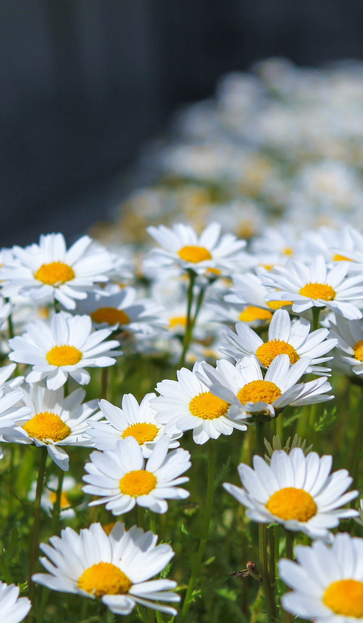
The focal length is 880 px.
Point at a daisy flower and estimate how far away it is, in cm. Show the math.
Position in the image: (109, 567)
Edges: (40, 549), (175, 582)
Span in the image = sqrt((175 - 40)^2 + (582 - 549)^2) = 139 px
True span: about 3.4 cm
Distance = focal length * true span / span in the image = 880 * 3.4 / 139 = 21.5 cm
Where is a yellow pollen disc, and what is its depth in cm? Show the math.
Position in the image: (104, 580)
Edges: (78, 579), (131, 582)
Span in the image = sqrt((131 - 78)^2 + (582 - 579)^2) = 53 px
True span: about 1.3 cm
Distance = focal length * true span / span in the image = 880 * 1.3 / 53 = 21.6 cm
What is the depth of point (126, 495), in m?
0.223
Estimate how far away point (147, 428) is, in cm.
24.7
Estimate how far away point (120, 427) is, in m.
0.248
